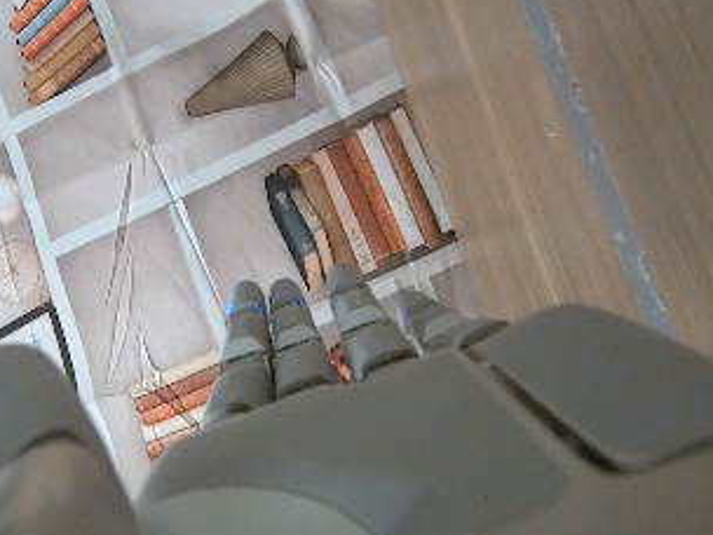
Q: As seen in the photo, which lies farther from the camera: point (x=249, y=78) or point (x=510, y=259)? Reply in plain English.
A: Point (x=249, y=78) is deeper.
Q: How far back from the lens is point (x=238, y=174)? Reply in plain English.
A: Its depth is about 53 cm.
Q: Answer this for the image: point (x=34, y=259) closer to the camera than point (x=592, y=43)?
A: No
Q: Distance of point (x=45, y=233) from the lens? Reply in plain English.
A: 51 cm.
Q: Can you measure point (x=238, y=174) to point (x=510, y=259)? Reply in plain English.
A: Close to 27 cm.
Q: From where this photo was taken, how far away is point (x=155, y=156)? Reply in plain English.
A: It's roughly 53 cm from the lens.
